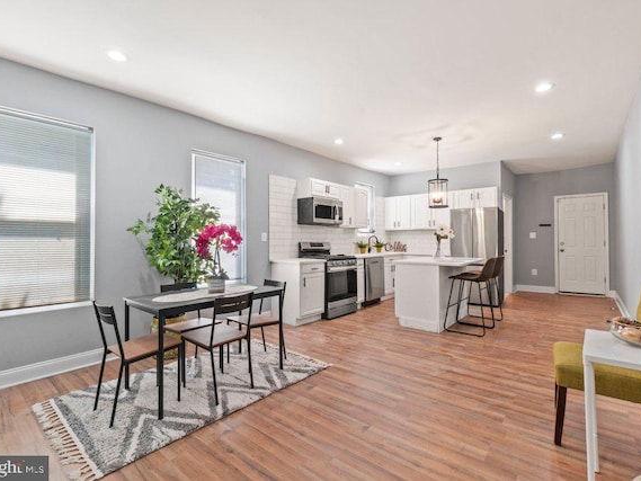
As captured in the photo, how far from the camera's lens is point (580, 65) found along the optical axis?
2850 mm

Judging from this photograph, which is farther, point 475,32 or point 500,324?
point 500,324

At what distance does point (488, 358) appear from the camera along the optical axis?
3192 millimetres

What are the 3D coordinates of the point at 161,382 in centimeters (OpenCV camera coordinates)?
(-105, 94, 222)

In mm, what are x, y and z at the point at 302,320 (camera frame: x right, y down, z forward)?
(-251, 1133, 4667)

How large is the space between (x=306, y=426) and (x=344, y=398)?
1.47ft

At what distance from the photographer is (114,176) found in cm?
341

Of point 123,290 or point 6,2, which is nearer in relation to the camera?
point 6,2

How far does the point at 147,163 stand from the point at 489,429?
3.93 meters

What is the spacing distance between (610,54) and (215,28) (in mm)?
3193

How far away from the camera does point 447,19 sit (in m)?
2.28

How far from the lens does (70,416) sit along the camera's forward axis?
2274 millimetres

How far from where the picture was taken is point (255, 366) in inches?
120

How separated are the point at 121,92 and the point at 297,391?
11.2 ft

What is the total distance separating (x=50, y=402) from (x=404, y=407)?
2.59 meters

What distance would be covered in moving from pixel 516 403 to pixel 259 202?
381cm

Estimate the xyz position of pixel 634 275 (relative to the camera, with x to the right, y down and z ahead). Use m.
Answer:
(3.68, 0.41, 3.73)

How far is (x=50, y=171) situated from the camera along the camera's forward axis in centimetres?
306

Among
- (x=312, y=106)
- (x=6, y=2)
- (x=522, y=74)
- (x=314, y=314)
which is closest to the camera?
(x=6, y=2)

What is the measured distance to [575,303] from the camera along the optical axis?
5794mm

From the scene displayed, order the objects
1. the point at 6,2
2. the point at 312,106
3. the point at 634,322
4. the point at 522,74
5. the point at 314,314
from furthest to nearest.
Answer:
the point at 314,314
the point at 312,106
the point at 522,74
the point at 6,2
the point at 634,322

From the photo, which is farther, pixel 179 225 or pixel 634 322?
pixel 179 225

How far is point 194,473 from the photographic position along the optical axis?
1.71 m
